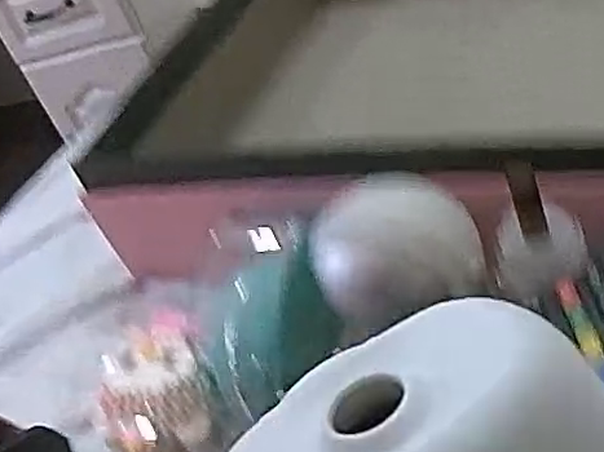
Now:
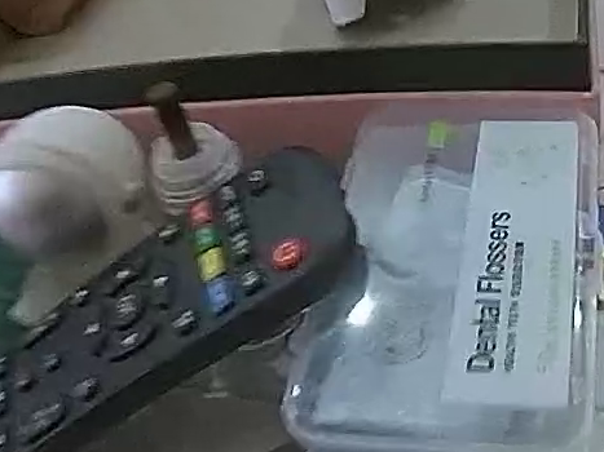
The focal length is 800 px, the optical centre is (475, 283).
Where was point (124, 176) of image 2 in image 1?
[468, 254]
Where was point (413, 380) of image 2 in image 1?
out of view
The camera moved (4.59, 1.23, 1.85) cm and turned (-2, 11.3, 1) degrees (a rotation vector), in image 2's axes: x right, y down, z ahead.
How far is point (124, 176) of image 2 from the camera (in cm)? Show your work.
Match in image 1: (468, 254)
Lens distortion: too large to triangulate
Depth ≈ 18.5 cm
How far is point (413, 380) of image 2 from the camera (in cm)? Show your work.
Match in image 1: out of view, so can't triangulate
Depth ≈ 15.0 cm
